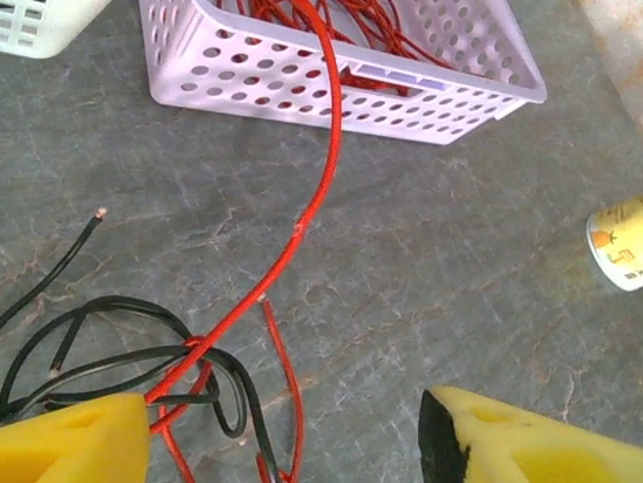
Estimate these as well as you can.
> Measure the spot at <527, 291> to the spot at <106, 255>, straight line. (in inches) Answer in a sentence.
The actual distance between the spot at <527, 291> and the spot at <106, 255> is close to 11.9in.
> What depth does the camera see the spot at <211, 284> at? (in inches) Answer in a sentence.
Looking through the camera, the spot at <211, 284> is about 10.4in away.
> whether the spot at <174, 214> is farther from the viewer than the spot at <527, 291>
nope
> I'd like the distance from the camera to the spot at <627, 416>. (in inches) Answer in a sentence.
In this image, the depth of the spot at <627, 416> is roughly 16.4in.
